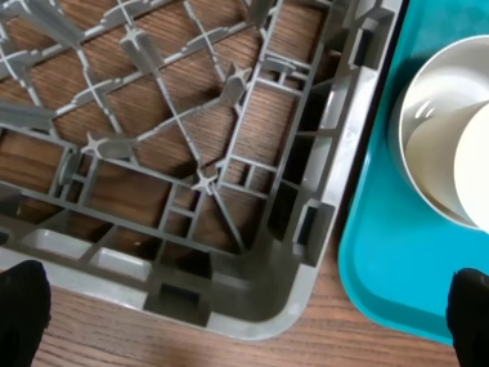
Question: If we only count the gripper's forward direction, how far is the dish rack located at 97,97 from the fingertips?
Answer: The dish rack located at 97,97 is 17.8 cm ahead.

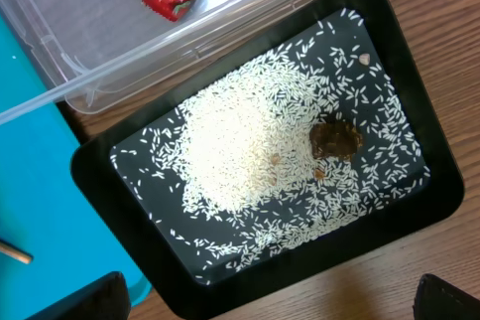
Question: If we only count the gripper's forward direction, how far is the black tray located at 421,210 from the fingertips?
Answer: The black tray located at 421,210 is 16.6 cm ahead.

